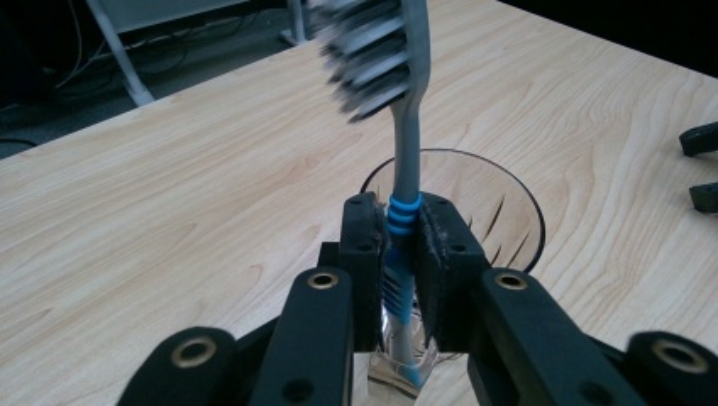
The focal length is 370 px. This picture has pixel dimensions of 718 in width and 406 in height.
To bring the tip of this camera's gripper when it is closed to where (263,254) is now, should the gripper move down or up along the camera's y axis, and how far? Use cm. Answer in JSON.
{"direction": "down", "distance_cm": 2.8}

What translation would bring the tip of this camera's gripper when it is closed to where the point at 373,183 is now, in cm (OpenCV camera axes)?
(-0.3, -1.7, 5.5)

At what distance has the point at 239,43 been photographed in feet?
5.876

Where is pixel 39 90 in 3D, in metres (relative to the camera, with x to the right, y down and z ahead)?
(-1.096, -0.388, 1.251)

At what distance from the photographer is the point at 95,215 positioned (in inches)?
10.91

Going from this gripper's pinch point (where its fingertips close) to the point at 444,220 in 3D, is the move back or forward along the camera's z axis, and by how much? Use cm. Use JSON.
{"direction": "back", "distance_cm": 2.2}

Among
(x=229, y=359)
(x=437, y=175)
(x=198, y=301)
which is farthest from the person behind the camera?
(x=198, y=301)

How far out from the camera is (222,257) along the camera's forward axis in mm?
254

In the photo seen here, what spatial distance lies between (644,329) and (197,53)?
193.3 centimetres

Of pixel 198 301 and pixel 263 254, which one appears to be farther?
pixel 263 254

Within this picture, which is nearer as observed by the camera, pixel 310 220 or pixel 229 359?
pixel 229 359

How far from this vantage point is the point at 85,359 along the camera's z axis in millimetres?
209

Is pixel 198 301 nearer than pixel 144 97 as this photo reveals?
Yes

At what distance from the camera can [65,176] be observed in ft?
0.992

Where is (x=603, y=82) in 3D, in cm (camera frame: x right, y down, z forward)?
(27.1, -13.5, 40.5)

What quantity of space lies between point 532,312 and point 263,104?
0.354 meters

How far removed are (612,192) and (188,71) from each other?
1724 millimetres

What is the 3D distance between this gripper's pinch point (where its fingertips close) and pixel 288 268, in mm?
152

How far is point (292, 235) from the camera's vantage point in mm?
267

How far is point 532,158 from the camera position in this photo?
12.69 inches

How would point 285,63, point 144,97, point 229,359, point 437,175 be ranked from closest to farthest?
point 229,359, point 437,175, point 285,63, point 144,97

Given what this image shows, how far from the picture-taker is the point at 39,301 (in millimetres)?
232

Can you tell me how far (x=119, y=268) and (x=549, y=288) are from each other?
11.35 inches

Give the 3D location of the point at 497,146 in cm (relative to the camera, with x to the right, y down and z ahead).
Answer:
(12.5, -5.2, 33.2)

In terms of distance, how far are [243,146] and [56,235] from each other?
0.152m

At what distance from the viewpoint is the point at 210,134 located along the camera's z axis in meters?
0.340

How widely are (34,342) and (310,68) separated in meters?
0.339
